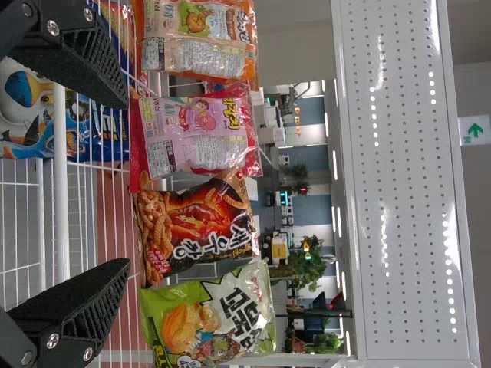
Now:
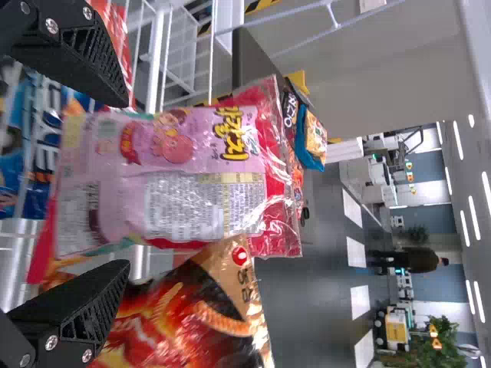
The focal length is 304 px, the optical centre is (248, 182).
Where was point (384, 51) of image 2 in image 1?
[289, 19]
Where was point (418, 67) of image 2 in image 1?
[313, 36]
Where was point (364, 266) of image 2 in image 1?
[256, 199]
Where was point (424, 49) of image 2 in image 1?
[318, 23]
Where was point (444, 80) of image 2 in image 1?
[330, 49]
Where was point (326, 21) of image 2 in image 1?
out of view
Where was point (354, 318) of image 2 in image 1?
hidden
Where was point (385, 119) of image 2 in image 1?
[284, 75]
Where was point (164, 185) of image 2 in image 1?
[203, 141]
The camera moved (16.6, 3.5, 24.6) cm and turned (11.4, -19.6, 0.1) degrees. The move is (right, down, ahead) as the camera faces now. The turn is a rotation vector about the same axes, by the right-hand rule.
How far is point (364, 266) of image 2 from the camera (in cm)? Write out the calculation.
Same point in image 1: (256, 199)
Lens distortion: small
Without the rotation = (256, 199) rotated by (-11.4, 19.6, -0.1) degrees = (368, 265)
Parallax in x = 368 - 364 = 4 px, too small to triangulate
Depth ≈ 648.8 cm
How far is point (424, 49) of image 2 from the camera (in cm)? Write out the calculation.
Same point in image 1: (318, 23)
Lens distortion: small
Without the rotation = (318, 23) rotated by (-11.4, 19.6, -0.1) degrees = (430, 77)
Parallax in y = 77 - 49 = 28 px
Pixels from centre = 77 - 182 = -105 px
Depth = (focal length · move down - pixels from centre · move ahead) / parallax = (304 · 3.5 - (-105) · 24.6) / 28 = (1064 - (-2583)) / 28 = 3647 / 28 = 130.2 cm
